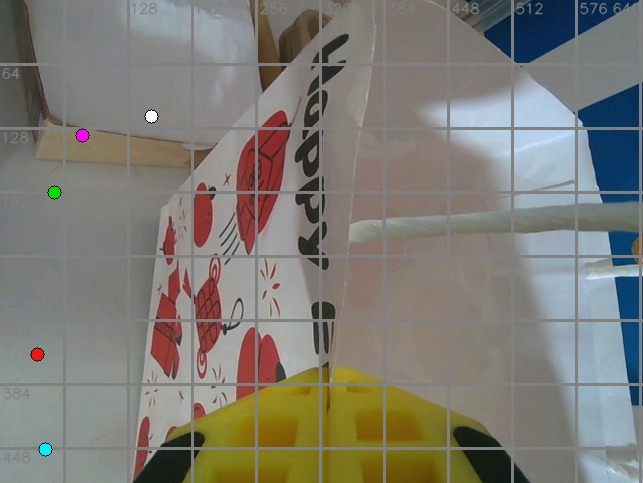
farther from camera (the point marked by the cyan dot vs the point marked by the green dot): The point marked by the green dot
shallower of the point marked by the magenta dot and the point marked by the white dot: The point marked by the magenta dot
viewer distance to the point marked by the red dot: 0.26 m
